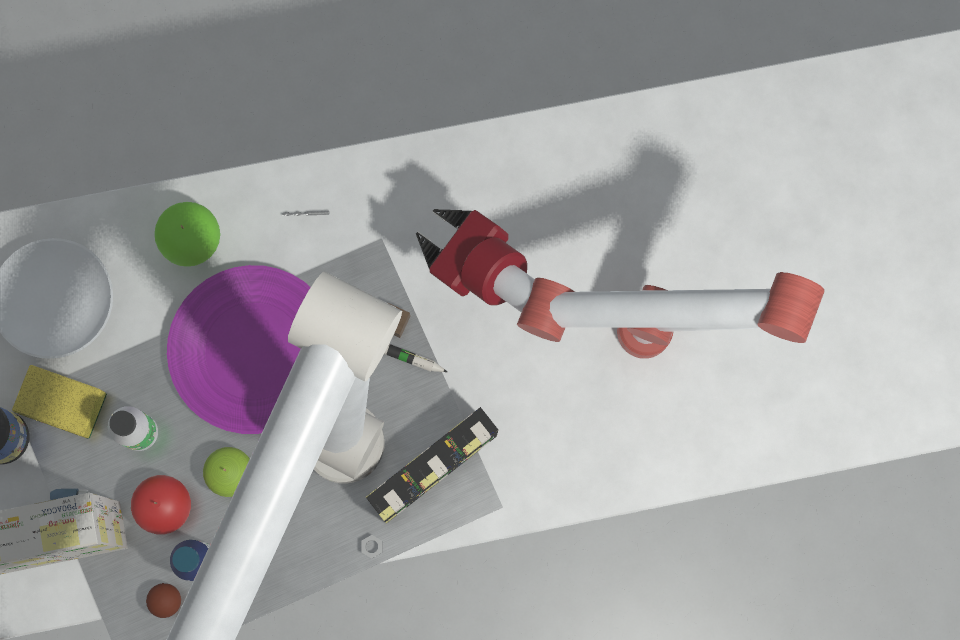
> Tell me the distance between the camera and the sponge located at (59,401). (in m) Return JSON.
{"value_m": 2.17}
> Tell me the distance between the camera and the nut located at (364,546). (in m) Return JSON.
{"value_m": 2.17}
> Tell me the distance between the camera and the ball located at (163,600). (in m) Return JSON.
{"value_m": 2.13}
